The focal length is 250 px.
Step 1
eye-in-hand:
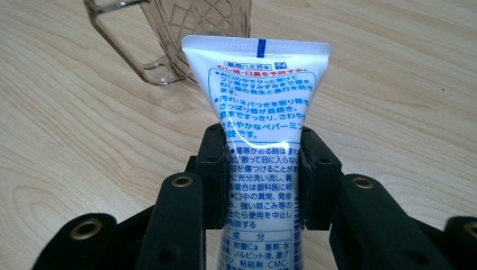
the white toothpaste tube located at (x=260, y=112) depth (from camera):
8.8 centimeters
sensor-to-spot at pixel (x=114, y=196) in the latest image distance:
17.9 centimeters
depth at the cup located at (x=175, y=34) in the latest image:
15.8 centimeters
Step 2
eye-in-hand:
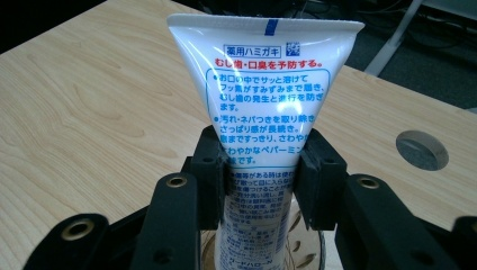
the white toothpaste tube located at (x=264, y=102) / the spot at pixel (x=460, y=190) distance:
25.4 centimeters
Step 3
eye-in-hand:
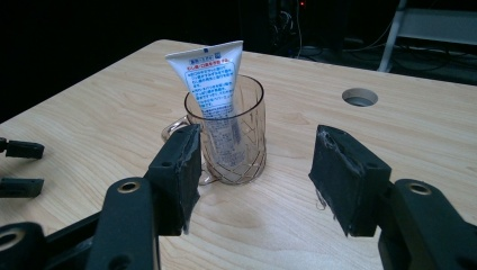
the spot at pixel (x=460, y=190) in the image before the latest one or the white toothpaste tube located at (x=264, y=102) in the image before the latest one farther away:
the spot at pixel (x=460, y=190) in the image before the latest one
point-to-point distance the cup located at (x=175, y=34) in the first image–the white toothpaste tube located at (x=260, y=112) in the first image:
10.3 centimeters
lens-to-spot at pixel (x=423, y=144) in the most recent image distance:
28.4 centimeters
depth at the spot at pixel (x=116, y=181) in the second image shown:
24.0 centimeters
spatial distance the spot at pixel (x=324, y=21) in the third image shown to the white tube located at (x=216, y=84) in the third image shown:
172.8 centimeters
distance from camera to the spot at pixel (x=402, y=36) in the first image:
22.5 centimeters
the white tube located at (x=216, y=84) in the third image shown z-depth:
20.3 centimeters
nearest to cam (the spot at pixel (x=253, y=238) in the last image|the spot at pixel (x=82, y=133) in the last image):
the spot at pixel (x=253, y=238) in the last image
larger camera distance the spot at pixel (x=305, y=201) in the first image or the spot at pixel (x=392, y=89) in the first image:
the spot at pixel (x=392, y=89) in the first image
